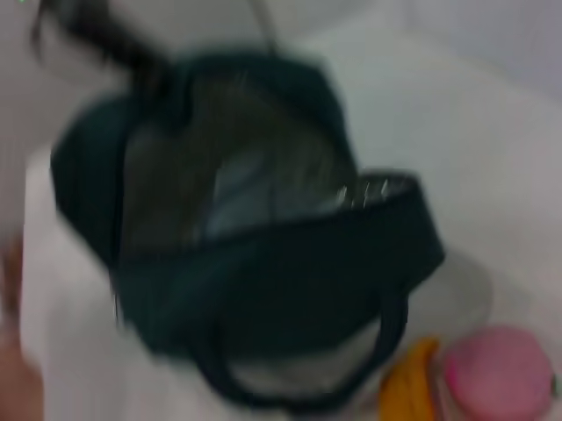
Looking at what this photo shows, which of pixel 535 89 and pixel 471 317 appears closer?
pixel 471 317

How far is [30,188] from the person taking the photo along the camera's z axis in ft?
2.193

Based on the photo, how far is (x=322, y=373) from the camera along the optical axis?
0.390m

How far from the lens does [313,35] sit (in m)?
0.739

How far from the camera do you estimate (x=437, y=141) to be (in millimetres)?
527

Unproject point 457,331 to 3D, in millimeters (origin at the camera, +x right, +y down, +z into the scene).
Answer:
(123, 87, 387)

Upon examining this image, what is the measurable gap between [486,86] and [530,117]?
0.222 ft

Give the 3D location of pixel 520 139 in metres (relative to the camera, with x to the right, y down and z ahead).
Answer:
(0.218, -0.068, 0.502)

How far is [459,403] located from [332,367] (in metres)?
0.097

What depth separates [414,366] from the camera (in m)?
0.340

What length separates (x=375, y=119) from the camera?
57.6cm

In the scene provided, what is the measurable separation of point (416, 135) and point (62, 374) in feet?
1.304

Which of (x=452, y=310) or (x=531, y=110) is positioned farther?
(x=531, y=110)

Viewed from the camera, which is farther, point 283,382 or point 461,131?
point 461,131

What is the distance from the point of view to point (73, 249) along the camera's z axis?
573 millimetres

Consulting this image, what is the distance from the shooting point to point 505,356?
12.71 inches

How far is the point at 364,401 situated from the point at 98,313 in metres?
0.267
